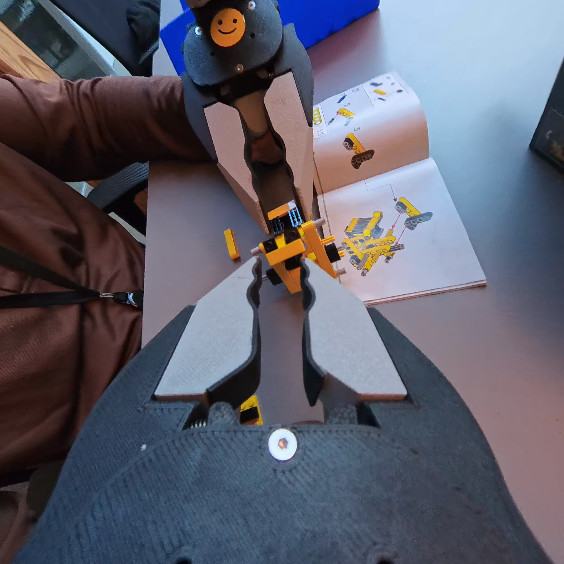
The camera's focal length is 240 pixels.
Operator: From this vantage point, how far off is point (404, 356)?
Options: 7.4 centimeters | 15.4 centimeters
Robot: 7.4 centimeters
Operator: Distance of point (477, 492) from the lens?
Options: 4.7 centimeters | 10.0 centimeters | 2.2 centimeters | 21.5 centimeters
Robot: 4.7 centimeters
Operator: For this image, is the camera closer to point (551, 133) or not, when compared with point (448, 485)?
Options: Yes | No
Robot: No
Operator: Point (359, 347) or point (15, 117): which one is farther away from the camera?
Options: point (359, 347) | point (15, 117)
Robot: point (15, 117)
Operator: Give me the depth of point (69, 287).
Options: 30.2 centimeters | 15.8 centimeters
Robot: 30.2 centimeters
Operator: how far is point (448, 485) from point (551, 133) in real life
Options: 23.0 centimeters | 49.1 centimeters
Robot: 23.0 centimeters
